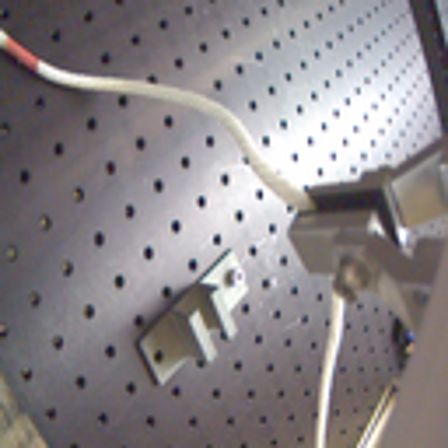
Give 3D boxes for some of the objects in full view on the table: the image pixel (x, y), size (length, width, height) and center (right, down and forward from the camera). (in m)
metal bracket: [183, 334]; [0.089, 0.031, 0.029]; [-0.013, 0.048, 0.249] m

